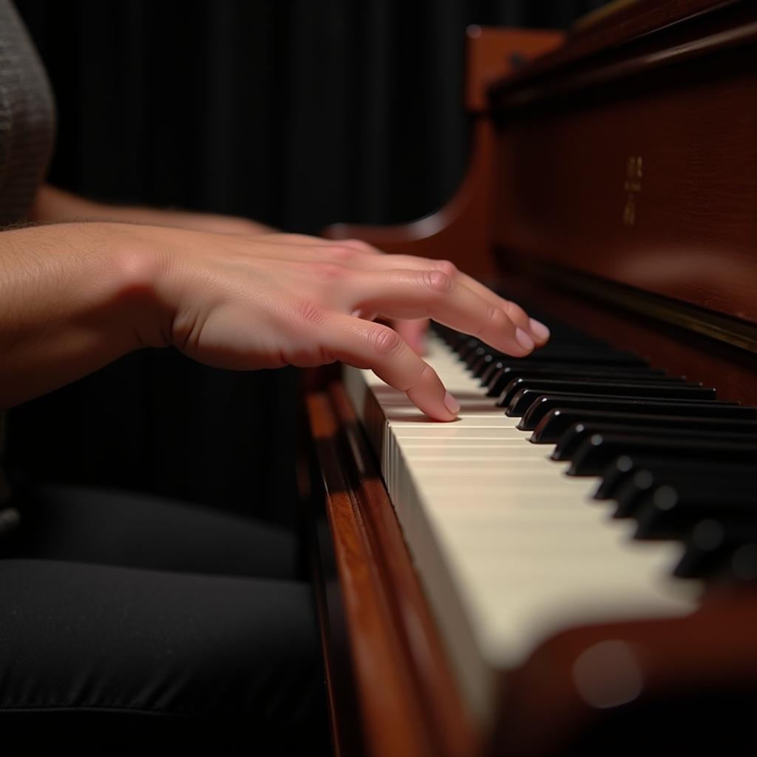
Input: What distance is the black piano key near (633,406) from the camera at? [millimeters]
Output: roughly 564 millimeters
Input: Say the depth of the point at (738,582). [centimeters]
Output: roughly 41.9 centimeters
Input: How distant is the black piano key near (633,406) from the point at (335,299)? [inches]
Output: roughly 5.0 inches
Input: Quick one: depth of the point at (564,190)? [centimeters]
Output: roughly 81.6 centimeters
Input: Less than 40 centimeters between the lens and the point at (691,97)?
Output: no
